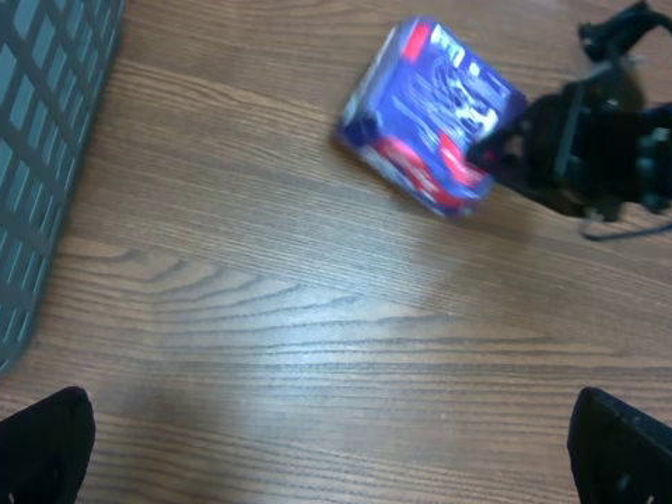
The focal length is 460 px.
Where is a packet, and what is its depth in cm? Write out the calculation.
Location: (436, 97)
Edge pixels: (390, 181), (478, 56)
Size in the image = sqrt((478 - 390)^2 + (181 - 56)^2) = 153 px
Physical size ≈ 12.9 cm
Depth = focal length * physical size / size in the image = 460 * 12.9 / 153 = 38.8 cm
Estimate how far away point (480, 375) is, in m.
0.378
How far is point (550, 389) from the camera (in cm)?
38.6
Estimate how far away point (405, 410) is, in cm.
36.1
